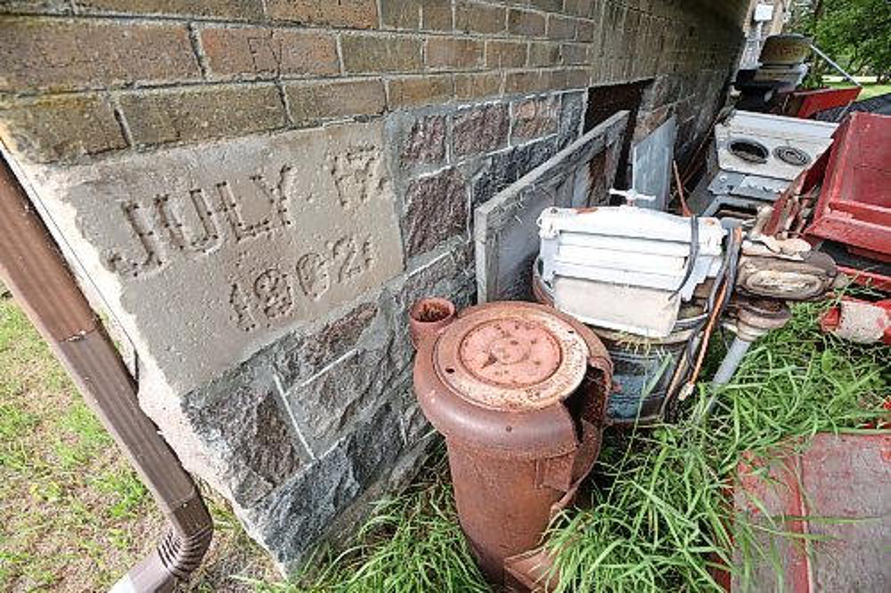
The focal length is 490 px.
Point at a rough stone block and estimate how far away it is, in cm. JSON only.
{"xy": [228, 239], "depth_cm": 84.0}
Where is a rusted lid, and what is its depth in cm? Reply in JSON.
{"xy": [512, 357], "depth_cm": 100.3}
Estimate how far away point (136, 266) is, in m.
0.737
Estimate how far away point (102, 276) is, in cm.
71.2
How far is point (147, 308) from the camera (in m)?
0.758
